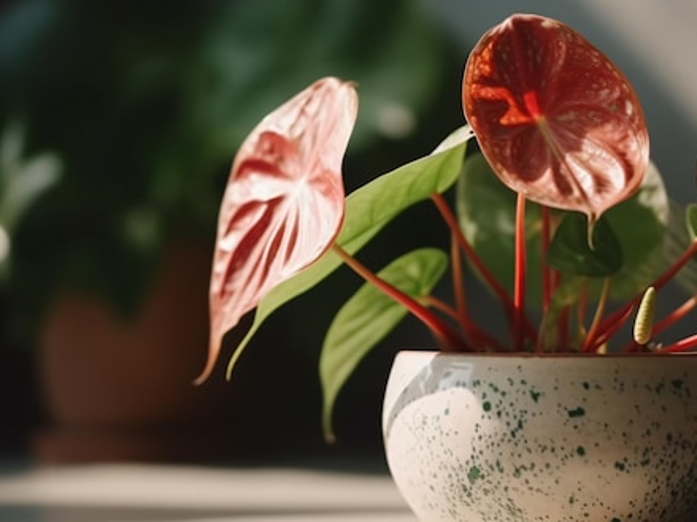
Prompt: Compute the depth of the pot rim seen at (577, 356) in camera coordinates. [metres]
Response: 0.680 metres

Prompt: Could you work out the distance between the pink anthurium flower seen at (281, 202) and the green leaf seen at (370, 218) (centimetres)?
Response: 3.6 centimetres

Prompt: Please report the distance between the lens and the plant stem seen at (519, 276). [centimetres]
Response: 71.4 centimetres

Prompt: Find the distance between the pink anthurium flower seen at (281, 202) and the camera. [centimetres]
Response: 70.1 centimetres

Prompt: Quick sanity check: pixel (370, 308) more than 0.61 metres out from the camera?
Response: yes

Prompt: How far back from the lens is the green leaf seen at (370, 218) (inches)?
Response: 28.1 inches

